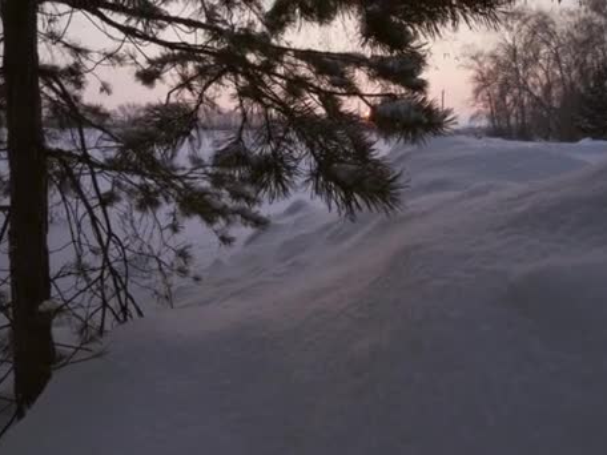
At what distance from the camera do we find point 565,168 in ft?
13.1

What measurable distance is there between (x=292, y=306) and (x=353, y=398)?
0.81 metres

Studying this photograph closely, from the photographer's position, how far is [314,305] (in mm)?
2076

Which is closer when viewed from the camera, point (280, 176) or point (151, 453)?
point (151, 453)

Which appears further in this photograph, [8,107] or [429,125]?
[8,107]

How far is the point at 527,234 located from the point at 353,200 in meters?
0.80

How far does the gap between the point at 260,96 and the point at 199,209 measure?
976 millimetres

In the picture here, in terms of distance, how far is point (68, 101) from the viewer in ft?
7.85

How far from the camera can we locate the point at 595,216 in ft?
5.68

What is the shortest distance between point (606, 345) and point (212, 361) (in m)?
1.47

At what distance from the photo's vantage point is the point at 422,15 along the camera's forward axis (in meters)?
1.57

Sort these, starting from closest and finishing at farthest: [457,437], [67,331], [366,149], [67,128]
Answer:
[457,437], [366,149], [67,128], [67,331]

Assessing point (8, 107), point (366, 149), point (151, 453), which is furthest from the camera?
point (8, 107)

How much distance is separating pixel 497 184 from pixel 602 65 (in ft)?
65.1

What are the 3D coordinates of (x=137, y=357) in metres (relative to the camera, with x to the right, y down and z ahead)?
(-0.79, 0.61, 1.92)

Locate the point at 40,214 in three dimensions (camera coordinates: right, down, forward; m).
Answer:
(-1.48, -0.07, 2.27)

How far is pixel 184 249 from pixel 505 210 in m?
2.45

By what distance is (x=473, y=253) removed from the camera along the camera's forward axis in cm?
180

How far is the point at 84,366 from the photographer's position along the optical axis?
1.97 meters

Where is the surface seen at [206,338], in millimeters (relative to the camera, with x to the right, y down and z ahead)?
(-474, 546, 1987)

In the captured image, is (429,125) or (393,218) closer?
(429,125)

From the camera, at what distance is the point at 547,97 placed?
77.8 ft

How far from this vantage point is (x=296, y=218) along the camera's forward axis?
7.22 m
